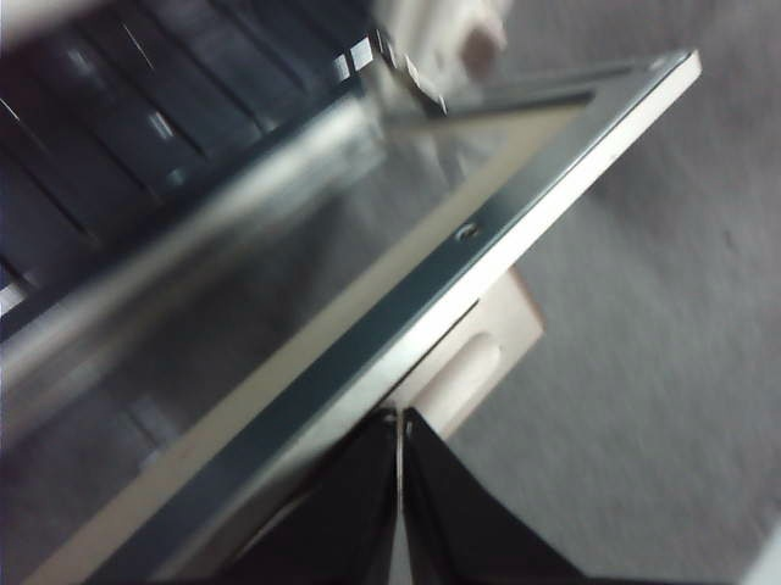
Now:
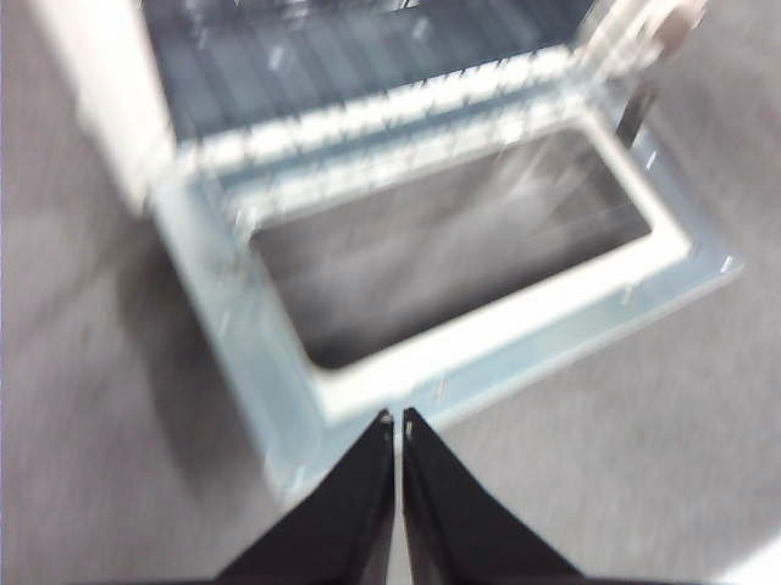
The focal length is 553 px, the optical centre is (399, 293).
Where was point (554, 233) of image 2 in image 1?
hidden
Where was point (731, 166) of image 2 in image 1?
hidden
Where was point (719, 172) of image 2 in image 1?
hidden
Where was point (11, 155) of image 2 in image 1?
out of view
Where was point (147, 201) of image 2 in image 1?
out of view
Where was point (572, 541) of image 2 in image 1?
out of view
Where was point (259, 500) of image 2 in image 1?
out of view
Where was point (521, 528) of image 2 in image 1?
on the gripper
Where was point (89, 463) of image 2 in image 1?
out of view
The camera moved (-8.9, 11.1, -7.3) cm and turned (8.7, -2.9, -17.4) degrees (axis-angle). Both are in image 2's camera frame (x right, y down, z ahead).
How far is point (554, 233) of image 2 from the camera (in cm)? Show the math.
In image 1: hidden, so can't triangulate
Depth ≈ 36.4 cm
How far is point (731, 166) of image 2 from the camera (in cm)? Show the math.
In image 1: hidden, so can't triangulate
Depth ≈ 42.4 cm
